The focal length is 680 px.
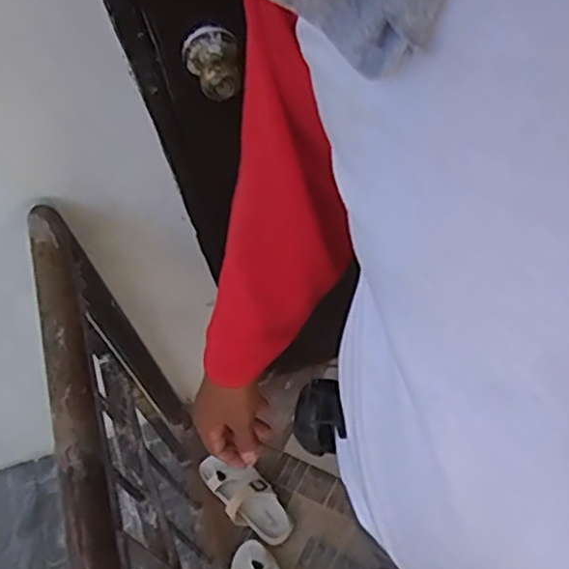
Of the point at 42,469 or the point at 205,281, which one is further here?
the point at 42,469

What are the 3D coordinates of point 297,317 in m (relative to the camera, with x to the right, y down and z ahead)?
(0.011, 0.028, 0.567)

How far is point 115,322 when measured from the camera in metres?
1.275

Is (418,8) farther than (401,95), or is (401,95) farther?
(401,95)

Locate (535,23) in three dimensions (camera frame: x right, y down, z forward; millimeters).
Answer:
(69, -72, 185)

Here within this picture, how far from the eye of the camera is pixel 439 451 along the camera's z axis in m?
0.293

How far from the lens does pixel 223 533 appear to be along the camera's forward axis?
1.386 m

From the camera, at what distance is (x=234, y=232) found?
1.795 ft

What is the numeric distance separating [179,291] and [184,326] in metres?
0.074

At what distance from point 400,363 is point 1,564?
1406mm

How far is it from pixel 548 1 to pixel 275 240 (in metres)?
0.316

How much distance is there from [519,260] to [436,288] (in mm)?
39

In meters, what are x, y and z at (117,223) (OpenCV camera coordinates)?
(-0.257, -0.093, 1.063)

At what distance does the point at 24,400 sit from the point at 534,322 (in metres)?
1.343

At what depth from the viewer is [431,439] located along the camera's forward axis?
0.294 m

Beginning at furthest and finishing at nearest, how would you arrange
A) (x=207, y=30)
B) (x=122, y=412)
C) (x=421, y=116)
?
(x=122, y=412), (x=207, y=30), (x=421, y=116)

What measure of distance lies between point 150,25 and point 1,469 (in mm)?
1133

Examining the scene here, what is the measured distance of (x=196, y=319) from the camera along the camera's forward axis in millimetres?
1255

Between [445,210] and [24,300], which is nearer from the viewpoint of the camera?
[445,210]

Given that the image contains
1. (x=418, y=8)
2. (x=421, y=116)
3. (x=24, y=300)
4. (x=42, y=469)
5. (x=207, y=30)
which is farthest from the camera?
(x=42, y=469)

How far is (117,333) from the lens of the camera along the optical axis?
1301 millimetres

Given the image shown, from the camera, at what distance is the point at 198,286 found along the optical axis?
1.234 m

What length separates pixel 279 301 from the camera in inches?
20.88
